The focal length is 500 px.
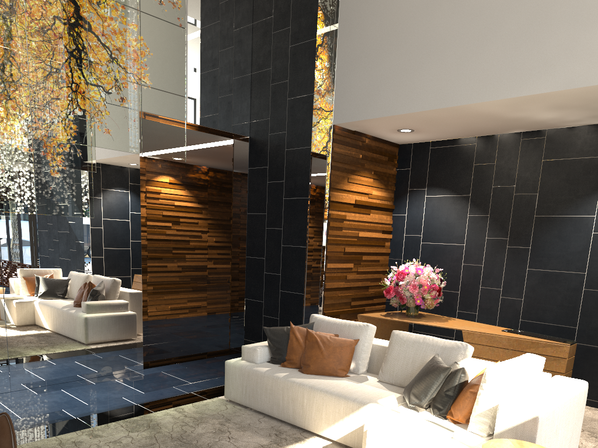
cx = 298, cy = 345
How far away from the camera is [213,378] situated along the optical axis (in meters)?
5.63

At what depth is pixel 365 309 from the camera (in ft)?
21.2

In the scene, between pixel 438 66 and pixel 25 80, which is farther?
pixel 438 66

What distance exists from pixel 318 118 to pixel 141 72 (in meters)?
2.04

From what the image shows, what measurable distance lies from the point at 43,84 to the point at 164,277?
18.0 ft

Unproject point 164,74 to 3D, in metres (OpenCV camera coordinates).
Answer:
(-1.18, -2.38, 4.43)

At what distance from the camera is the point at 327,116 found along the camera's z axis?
5.49 meters

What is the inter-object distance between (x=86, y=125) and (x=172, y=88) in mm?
917

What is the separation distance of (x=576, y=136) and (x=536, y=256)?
4.00 ft

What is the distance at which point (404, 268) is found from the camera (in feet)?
18.4

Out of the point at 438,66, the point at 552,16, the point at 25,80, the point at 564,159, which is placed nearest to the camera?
the point at 25,80

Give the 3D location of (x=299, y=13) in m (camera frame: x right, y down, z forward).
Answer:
(0.01, -3.69, 5.59)

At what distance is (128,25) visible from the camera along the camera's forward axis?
4.13 meters

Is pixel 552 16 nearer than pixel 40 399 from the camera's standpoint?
Yes

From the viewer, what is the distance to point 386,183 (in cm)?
635

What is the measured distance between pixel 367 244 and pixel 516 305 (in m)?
1.89

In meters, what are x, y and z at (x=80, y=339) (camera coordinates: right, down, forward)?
(-2.27, -0.06, 5.24)

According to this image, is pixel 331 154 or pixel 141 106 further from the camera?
pixel 331 154

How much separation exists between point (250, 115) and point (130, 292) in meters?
2.72

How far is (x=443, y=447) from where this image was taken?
2.99 metres

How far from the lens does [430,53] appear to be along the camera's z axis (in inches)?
182

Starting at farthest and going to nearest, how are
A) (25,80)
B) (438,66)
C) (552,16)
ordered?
(438,66)
(552,16)
(25,80)

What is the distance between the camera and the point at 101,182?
5.11 metres
